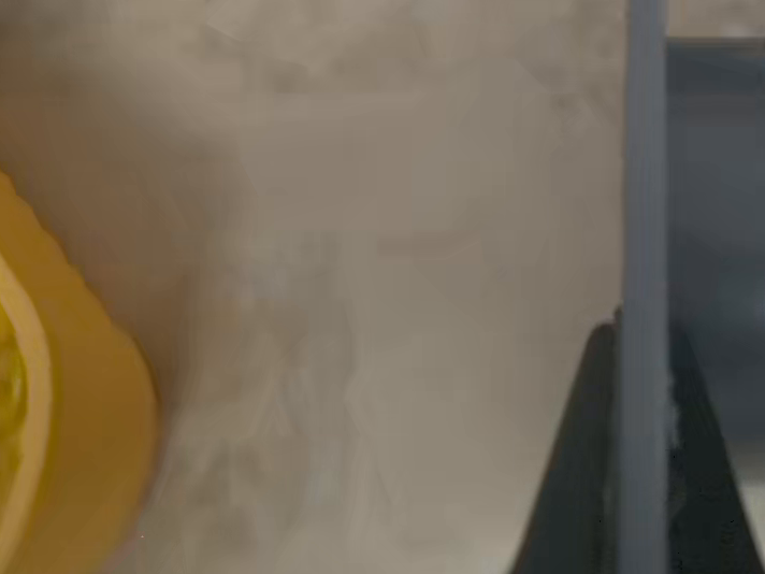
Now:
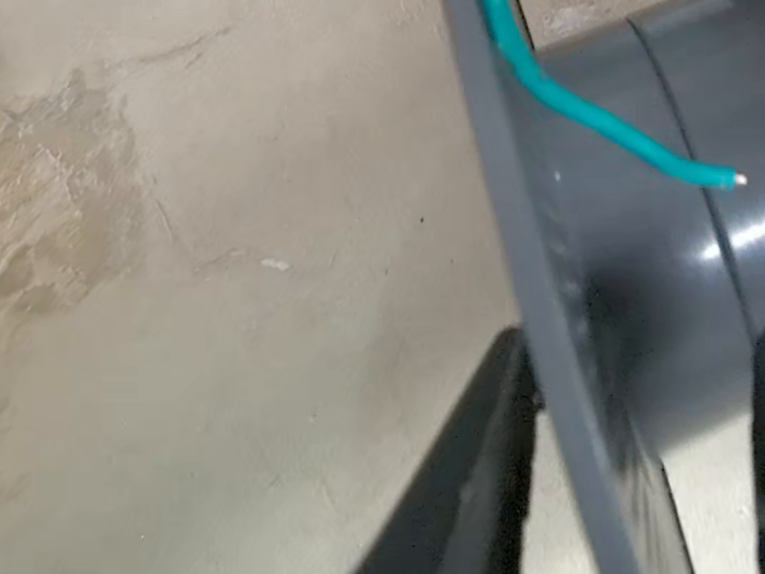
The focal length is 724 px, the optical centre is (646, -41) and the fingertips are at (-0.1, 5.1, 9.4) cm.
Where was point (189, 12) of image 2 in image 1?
[428, 197]
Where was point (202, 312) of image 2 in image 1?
out of view
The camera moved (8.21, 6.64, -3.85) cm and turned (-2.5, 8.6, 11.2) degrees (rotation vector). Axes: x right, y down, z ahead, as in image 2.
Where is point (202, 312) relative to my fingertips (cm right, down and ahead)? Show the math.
In image 1: out of view, so can't triangulate
Estimated depth ≈ 24.3 cm
Right of the camera ≈ -14.9 cm
Down from the camera ≈ 11.1 cm
Offset = (right, down, depth) − fingertips = (-14.9, 11.1, 24.3) − (-0.1, 5.1, 9.4) = (-14.8, 6.0, 14.9) cm
Between the fingers? no
